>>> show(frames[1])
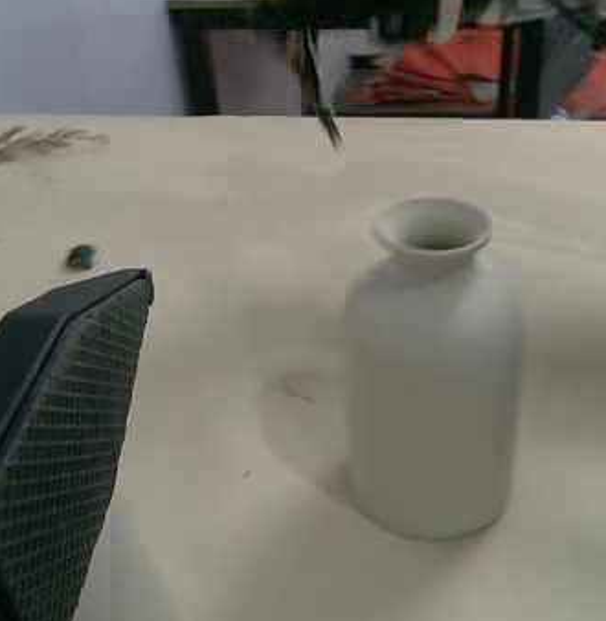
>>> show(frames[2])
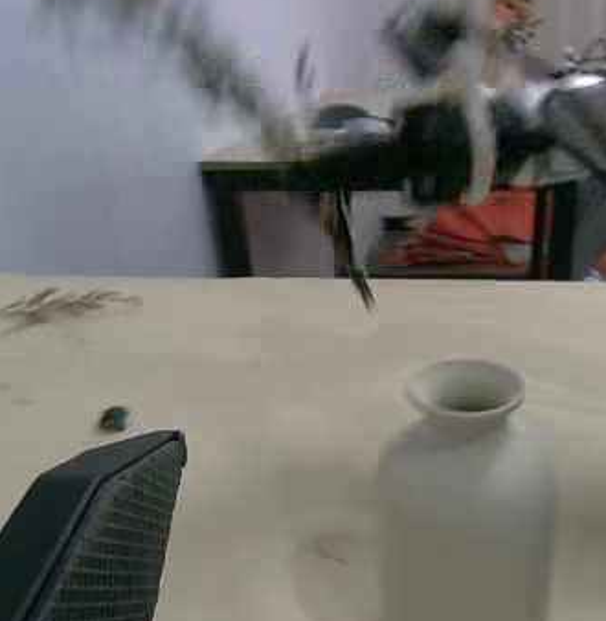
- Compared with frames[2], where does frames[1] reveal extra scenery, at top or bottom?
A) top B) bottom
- B
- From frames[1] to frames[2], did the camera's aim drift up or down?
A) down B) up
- B
